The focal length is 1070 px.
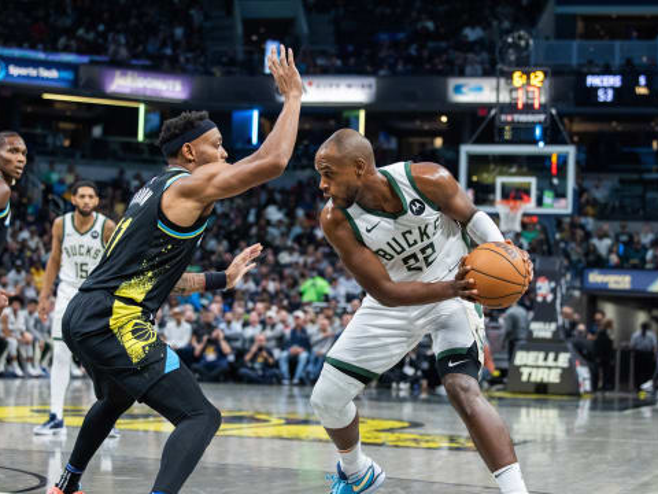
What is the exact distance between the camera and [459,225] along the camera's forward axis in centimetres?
607

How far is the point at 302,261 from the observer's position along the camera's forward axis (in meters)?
26.8

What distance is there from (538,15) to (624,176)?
7.33 metres

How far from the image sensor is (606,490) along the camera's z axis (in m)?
7.05

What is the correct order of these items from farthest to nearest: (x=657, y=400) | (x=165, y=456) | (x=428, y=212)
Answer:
(x=657, y=400) → (x=428, y=212) → (x=165, y=456)

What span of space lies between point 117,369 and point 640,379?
1773 centimetres

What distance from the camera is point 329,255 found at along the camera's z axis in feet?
93.2

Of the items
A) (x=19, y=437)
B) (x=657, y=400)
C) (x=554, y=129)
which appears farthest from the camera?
(x=554, y=129)

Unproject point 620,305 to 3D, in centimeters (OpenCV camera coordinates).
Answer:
(817, 164, 3028)

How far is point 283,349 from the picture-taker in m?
20.0

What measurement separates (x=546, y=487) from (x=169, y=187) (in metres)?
3.52

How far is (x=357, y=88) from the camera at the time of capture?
33553 mm

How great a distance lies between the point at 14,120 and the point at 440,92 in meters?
14.0

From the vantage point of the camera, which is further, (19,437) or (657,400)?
(657,400)

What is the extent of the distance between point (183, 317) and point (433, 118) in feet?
69.4

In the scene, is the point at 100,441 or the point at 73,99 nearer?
the point at 100,441

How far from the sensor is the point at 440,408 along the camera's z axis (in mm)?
14023

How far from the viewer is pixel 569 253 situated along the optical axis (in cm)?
2744

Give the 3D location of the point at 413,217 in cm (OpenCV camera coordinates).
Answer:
(45, -16, 573)

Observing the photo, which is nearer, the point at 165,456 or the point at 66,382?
the point at 165,456

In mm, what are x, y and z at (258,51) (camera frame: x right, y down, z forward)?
(-2332, -6453, 35189)

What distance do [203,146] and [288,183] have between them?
30.0 metres

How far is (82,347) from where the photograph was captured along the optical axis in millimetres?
5016
